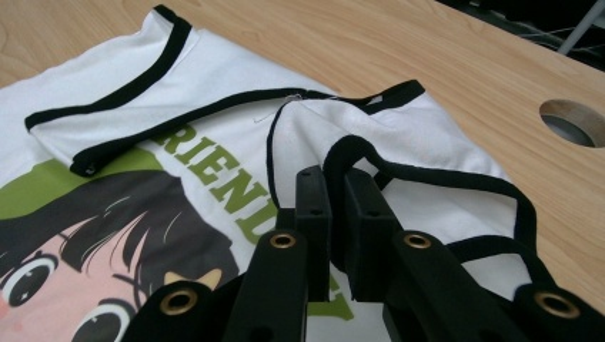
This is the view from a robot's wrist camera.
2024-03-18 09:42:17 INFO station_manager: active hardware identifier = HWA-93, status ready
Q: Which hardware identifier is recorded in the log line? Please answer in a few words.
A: HWA-93
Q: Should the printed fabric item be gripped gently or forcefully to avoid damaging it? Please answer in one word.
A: Gently
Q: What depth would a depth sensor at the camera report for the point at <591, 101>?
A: 0.240 meters
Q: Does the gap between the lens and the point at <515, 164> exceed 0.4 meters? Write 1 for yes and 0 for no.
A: 0
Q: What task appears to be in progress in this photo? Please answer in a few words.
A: Grasping or folding a fabric item
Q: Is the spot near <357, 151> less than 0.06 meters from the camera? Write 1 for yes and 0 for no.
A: 0
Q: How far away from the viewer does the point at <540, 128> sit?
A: 0.220 meters
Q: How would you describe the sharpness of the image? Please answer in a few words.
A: Slightly soft, but legible
